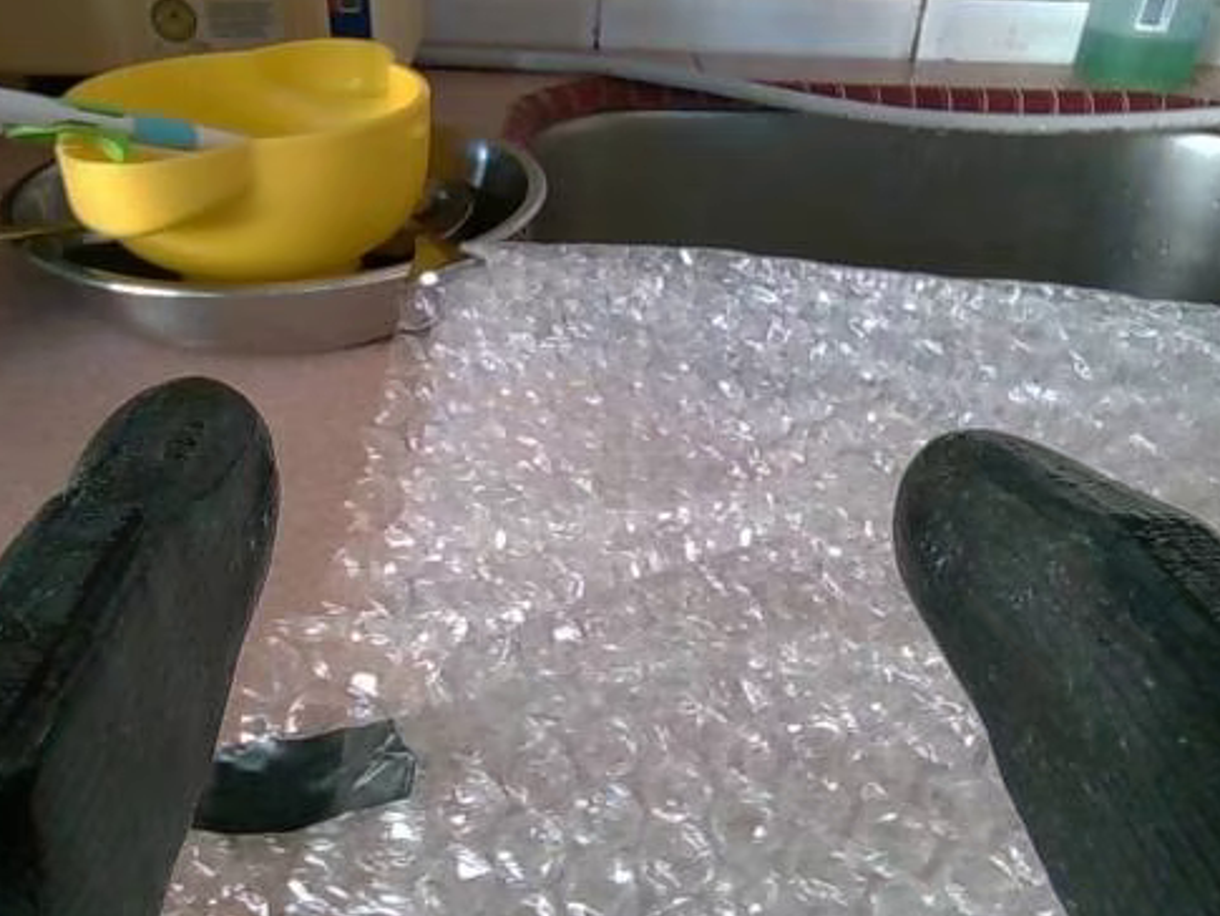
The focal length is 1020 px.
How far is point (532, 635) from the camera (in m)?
0.168
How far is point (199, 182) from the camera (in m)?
0.254
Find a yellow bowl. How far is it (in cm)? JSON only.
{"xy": [288, 205], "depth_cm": 27.2}
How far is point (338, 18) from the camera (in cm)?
44.4
